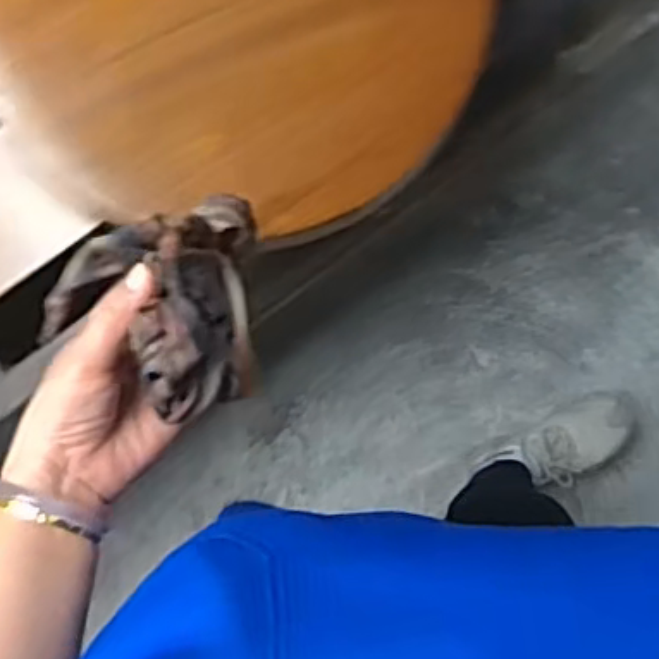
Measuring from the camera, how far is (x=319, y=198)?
79.4 centimetres

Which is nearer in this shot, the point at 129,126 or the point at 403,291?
the point at 129,126

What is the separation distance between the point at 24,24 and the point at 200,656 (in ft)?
2.04

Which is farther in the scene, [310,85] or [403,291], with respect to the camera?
[403,291]

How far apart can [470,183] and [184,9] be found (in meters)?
0.76

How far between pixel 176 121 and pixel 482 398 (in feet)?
2.75

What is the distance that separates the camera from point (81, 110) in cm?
79.3

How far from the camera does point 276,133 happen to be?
31.90 inches

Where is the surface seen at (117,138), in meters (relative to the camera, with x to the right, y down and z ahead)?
(-0.168, -0.150, 0.800)

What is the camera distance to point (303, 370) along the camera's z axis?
1.51 m

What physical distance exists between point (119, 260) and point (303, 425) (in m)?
0.98

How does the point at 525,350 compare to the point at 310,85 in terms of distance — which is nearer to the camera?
the point at 310,85

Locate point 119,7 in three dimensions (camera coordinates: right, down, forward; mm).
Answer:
(-162, -248, 790)

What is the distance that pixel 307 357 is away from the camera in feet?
4.95

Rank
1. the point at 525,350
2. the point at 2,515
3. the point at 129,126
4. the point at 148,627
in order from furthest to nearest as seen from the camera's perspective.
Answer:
1. the point at 525,350
2. the point at 129,126
3. the point at 2,515
4. the point at 148,627

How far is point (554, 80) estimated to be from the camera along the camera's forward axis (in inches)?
57.15

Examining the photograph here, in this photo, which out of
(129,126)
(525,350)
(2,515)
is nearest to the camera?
(2,515)

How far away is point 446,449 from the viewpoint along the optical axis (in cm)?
151.2

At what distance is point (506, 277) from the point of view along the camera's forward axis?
1.51m

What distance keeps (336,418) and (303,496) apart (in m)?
0.13

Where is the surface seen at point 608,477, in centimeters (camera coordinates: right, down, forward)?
(44.7, 23.7, 149.5)

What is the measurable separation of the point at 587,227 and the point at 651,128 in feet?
0.59

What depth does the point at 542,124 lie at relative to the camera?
1.47m
